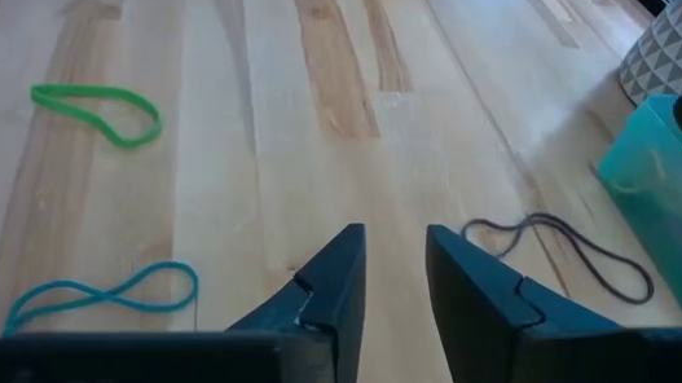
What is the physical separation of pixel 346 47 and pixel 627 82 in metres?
0.282

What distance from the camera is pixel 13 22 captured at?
0.949 feet

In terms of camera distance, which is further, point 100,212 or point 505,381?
point 100,212

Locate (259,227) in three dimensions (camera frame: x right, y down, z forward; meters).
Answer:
(-0.045, 0.019, 0.237)

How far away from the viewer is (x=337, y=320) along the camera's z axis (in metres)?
0.062

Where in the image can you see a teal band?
[101, 299]

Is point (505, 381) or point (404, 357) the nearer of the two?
point (505, 381)

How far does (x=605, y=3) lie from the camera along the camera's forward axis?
0.519 meters

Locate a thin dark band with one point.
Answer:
[566,227]

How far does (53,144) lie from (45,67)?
66 millimetres

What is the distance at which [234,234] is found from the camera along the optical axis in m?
0.232

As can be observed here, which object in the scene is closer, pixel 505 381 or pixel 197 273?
pixel 505 381

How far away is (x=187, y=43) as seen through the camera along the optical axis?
1.025ft

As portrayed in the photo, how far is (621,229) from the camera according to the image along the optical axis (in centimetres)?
29.1

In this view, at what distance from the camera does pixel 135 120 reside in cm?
26.2

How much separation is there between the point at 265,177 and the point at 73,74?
0.142m

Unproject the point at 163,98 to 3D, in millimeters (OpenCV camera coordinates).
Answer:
(-114, -60, 276)

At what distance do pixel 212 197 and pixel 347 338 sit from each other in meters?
0.188

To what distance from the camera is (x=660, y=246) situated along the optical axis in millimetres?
272

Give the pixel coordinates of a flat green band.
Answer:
(97,111)
